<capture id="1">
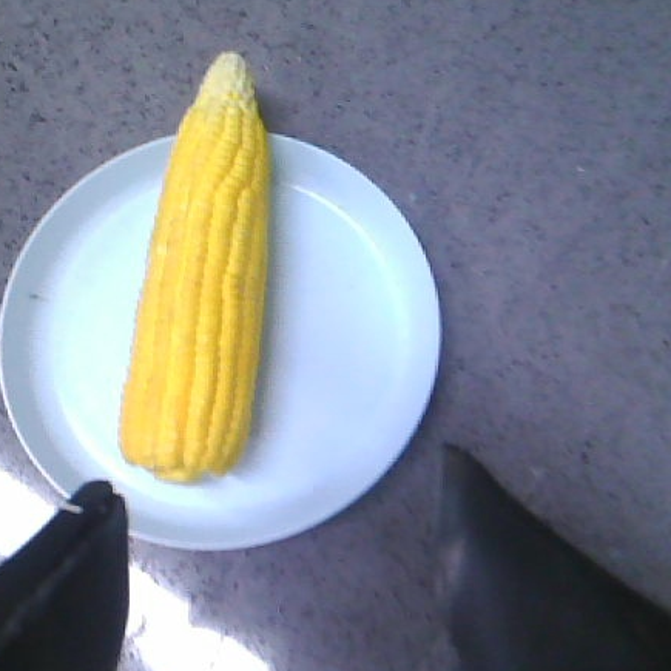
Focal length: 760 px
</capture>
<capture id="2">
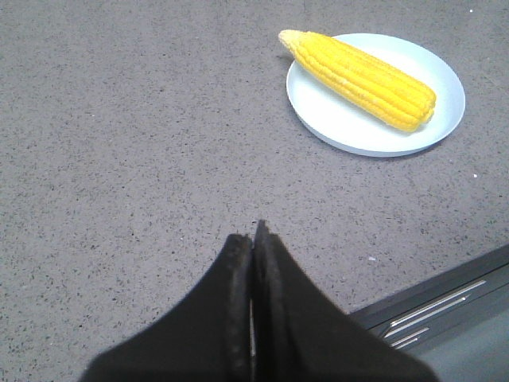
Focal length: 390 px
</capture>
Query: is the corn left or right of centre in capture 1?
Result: Left
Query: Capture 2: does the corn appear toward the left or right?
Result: Right
